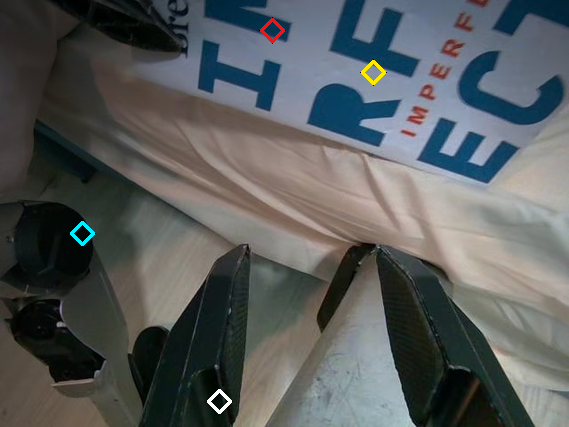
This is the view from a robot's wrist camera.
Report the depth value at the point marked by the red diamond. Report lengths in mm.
159mm

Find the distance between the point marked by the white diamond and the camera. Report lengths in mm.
73mm

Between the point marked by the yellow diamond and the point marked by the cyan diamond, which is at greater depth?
the point marked by the cyan diamond

